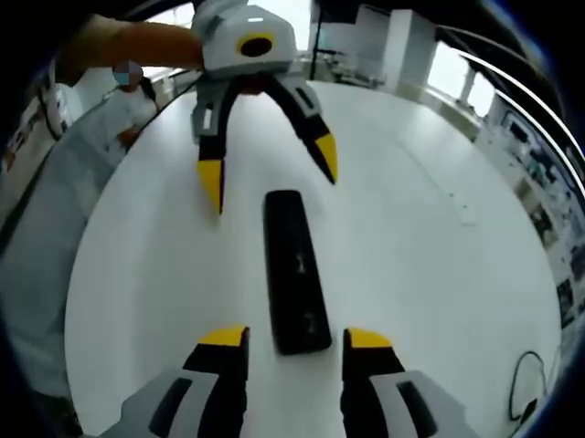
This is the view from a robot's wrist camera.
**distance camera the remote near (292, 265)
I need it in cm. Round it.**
Depth: 15 cm.

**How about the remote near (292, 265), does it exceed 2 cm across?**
Yes.

